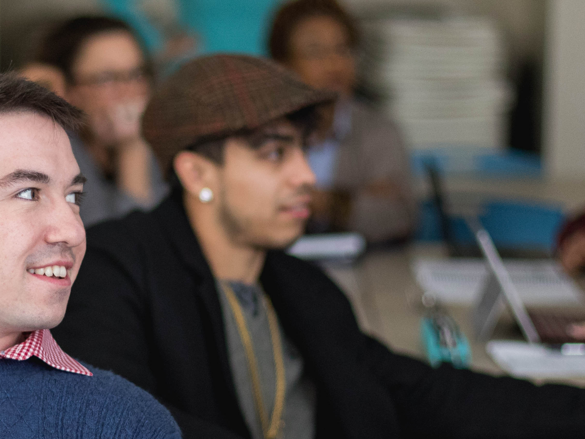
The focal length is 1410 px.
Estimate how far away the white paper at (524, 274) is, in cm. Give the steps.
Opposite edges: (416, 280), (576, 283)
True size ≈ 35.3 cm
Size in pixels = √((576 - 416)² + (283 - 280)²) = 160 px
Distance from the camera = focal length · true size / size in pixels = 1410 · 35.3 / 160 = 311.1 cm
